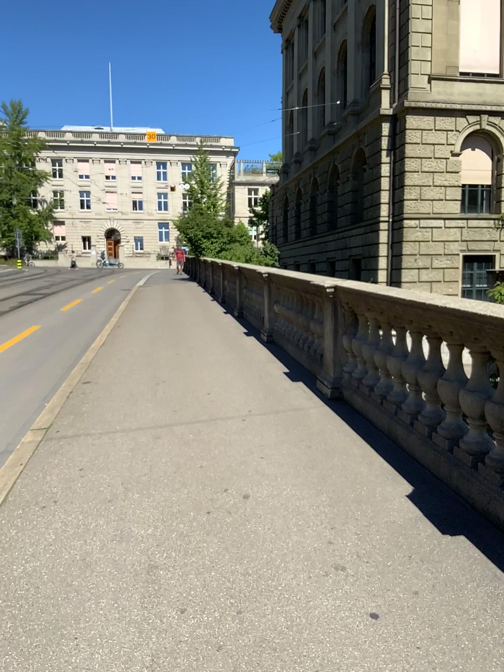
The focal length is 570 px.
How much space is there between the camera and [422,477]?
11.0ft

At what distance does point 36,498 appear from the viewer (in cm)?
327

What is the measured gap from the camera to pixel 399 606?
2.20 metres

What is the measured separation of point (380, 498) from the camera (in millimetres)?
3104

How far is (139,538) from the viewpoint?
2801 millimetres

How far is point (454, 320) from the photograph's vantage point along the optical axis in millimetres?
3021

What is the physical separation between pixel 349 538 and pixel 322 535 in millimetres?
126

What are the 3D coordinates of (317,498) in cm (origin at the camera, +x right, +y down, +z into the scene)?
(36, 92, 314)

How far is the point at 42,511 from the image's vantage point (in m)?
3.11

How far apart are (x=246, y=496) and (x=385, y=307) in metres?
1.64

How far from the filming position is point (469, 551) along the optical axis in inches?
101

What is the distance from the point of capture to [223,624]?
84.1 inches

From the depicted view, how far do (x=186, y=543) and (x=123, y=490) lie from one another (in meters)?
0.78

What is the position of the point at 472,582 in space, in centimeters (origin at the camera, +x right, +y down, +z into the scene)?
(91, 103, 233)

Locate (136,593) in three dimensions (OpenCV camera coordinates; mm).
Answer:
(-485, 1079, 2352)

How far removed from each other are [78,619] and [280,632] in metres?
0.79
